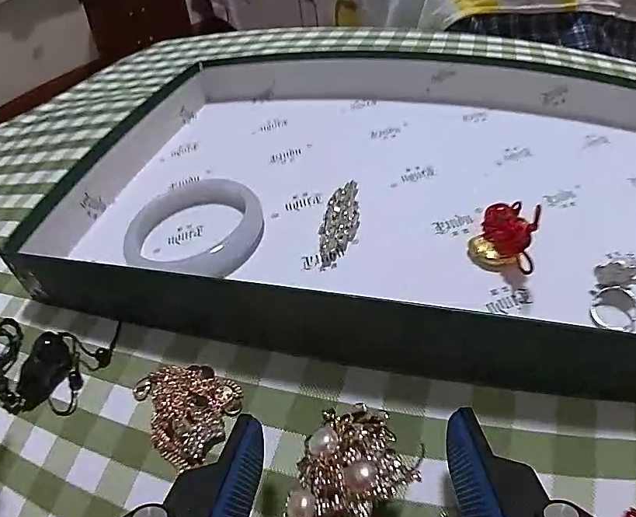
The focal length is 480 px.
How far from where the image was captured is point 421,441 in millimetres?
137

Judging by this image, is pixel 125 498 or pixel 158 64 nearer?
pixel 125 498

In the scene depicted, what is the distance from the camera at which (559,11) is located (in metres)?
0.51

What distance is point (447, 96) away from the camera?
28.9 centimetres

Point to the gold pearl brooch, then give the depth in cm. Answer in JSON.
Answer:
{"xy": [346, 490], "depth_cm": 11.2}

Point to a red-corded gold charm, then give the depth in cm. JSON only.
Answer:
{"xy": [502, 242], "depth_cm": 17.8}

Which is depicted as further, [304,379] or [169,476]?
[304,379]

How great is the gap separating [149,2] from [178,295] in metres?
2.15

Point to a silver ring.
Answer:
[614,296]

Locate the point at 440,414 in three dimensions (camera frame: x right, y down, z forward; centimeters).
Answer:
(3.9, 4.9, 14.2)

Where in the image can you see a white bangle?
(195, 238)

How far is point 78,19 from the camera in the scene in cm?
200.8

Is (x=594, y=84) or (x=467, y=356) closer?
(x=467, y=356)

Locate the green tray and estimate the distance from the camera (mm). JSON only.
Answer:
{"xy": [412, 351], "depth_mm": 144}

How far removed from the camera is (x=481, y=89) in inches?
10.97

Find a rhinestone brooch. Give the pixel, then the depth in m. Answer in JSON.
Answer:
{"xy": [340, 224], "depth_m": 0.214}

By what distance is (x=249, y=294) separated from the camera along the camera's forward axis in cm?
14.8

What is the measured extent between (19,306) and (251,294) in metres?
0.15

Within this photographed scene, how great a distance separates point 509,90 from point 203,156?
0.20m

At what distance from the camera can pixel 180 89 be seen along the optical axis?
316 millimetres

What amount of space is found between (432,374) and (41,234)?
0.20 m

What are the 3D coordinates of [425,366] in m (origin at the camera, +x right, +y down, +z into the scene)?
(0.035, 0.035, 0.149)

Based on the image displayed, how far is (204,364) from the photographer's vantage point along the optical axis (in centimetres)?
17.1
